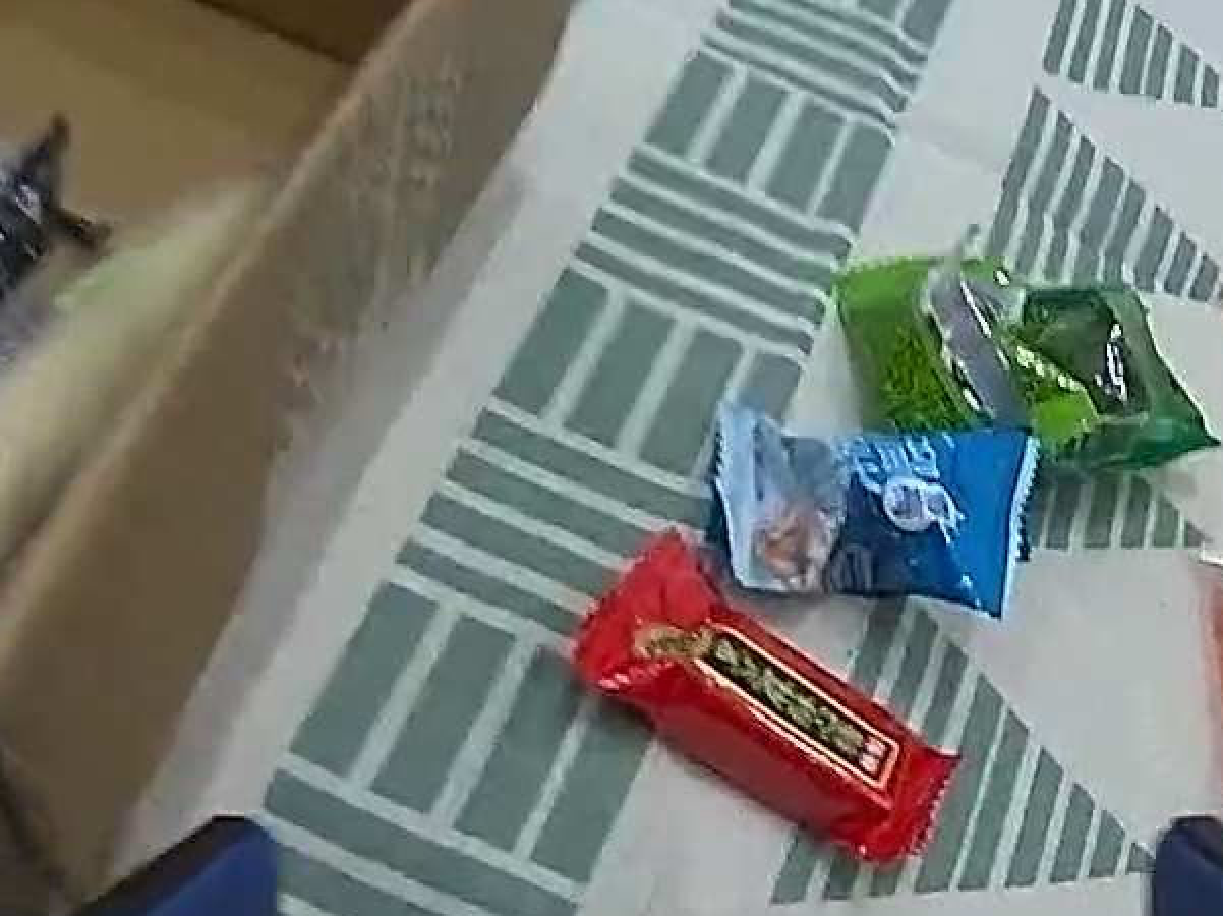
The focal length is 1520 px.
Turn this photo 90° to the right: does the green packet at (1018, 359) end up below or above the red bar?
below
From the camera's view, does putting your hand on the left side of the red bar and pushing move the red bar toward the green packet at (1018, 359)?
yes
If you pan a magnifier upward starting at the photo's bottom edge, which of the green packet at (1018, 359) or the red bar does it pass over first?
the red bar
